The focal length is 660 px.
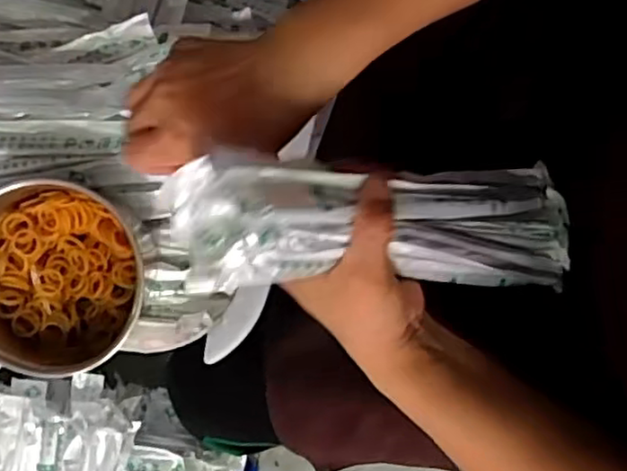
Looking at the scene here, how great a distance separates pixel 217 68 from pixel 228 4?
10.37 inches

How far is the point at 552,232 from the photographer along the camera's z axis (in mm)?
428

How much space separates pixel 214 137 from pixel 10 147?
8.63 inches

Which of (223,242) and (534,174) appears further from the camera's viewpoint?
(534,174)

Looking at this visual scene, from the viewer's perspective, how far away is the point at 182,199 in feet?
0.956

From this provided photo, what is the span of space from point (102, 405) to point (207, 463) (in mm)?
105

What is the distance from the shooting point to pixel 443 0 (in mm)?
352

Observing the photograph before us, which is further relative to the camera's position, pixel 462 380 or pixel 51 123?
pixel 51 123

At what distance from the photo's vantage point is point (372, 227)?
314 mm

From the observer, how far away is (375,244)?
0.316m

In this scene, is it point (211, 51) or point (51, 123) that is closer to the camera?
point (211, 51)

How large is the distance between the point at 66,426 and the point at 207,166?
37.1cm

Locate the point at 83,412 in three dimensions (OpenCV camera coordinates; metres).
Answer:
(-0.195, 0.150, 0.562)

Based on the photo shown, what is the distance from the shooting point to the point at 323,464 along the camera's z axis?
530 millimetres

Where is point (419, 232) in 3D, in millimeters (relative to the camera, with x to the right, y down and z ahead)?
(56, -2, 350)

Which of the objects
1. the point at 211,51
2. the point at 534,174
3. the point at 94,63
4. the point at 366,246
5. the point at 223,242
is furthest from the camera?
the point at 94,63

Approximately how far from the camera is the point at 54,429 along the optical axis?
1.817ft

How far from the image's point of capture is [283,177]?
0.296 metres

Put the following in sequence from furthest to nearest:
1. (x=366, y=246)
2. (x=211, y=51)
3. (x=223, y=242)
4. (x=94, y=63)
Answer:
(x=94, y=63)
(x=211, y=51)
(x=366, y=246)
(x=223, y=242)

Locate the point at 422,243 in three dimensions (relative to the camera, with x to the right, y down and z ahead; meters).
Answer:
(0.058, 0.004, 0.350)

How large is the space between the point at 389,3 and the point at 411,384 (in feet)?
0.650

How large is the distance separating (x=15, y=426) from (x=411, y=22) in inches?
17.96

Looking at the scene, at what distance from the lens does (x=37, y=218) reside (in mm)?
474
